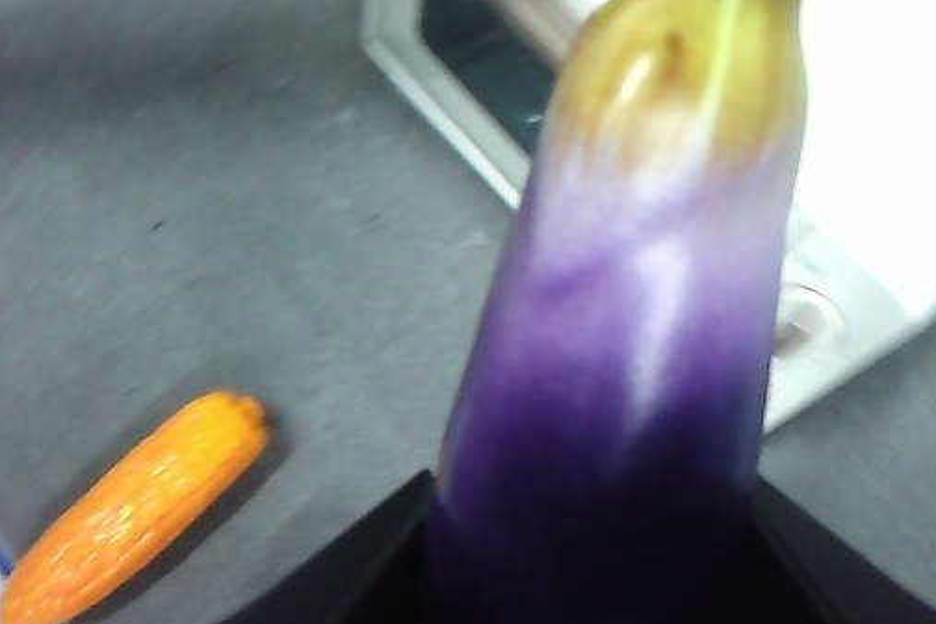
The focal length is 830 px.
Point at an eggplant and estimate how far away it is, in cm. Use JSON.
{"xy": [589, 522], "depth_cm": 8.3}
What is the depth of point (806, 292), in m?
0.389
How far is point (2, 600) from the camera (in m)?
0.363
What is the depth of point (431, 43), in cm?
56.2
